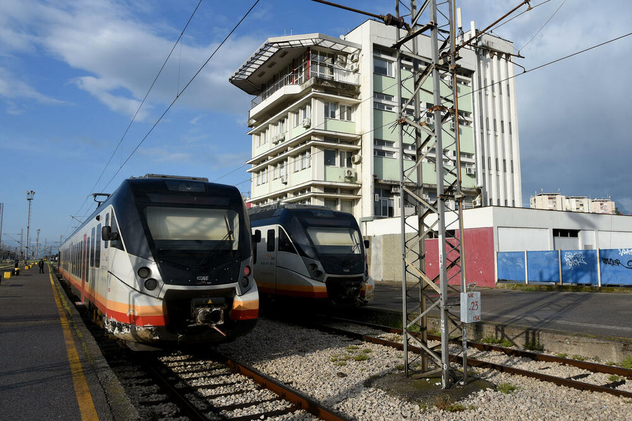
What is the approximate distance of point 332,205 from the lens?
34.4 metres

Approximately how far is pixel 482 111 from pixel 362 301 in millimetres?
33096

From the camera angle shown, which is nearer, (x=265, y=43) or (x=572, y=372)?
(x=572, y=372)

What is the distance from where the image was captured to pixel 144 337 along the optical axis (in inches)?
267

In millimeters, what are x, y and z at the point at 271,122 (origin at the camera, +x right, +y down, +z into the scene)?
(-3911, -7684, 40406)

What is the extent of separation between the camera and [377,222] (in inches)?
1217

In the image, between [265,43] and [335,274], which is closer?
[335,274]

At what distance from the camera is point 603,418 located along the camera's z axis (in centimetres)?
534

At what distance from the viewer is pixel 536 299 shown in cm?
1661

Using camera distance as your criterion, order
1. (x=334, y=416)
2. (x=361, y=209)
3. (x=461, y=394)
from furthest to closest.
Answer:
(x=361, y=209) → (x=461, y=394) → (x=334, y=416)

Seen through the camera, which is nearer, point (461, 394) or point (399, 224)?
point (461, 394)

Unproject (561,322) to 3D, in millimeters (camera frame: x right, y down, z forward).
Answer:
(5776, 2639, 10828)

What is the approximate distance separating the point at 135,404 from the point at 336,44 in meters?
32.9

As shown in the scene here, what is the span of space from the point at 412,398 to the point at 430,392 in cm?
34

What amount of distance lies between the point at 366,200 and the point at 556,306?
66.0ft

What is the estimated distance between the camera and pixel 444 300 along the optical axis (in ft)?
21.0

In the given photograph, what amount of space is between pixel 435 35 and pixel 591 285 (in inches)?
702

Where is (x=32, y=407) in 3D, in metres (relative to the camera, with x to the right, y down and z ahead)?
(-3.28, 2.28, 5.33)

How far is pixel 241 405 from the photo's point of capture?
5805mm

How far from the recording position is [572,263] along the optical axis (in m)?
20.7

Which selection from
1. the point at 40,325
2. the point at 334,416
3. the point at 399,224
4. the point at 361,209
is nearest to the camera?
the point at 334,416

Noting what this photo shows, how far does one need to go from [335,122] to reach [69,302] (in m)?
22.3

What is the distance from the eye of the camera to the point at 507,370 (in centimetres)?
729
